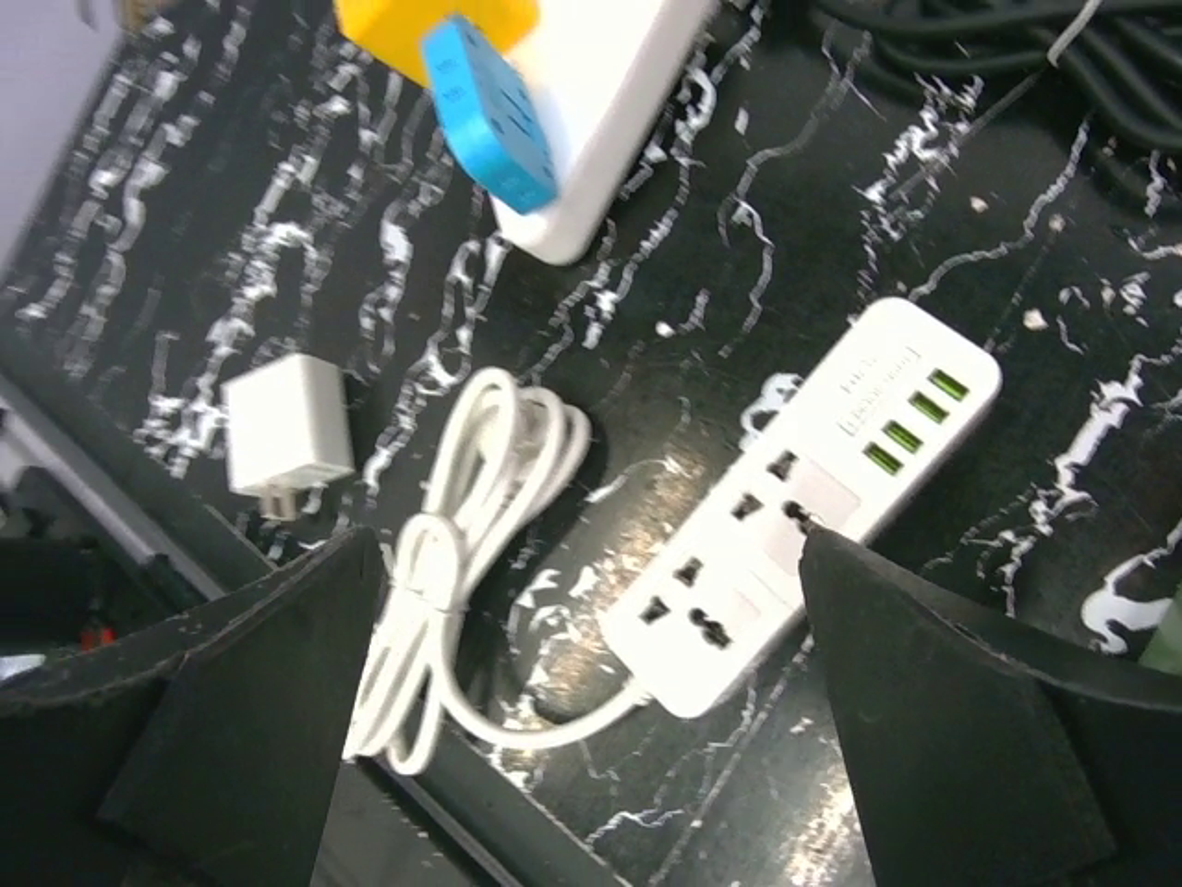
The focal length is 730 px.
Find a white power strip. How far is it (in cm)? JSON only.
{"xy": [900, 388], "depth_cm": 23.6}
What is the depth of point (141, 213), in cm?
45.9
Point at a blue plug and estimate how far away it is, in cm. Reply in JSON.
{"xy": [486, 115], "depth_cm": 24.9}
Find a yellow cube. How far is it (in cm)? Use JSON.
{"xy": [388, 28], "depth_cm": 28.9}
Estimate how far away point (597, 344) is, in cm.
31.7
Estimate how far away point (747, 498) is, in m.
0.25
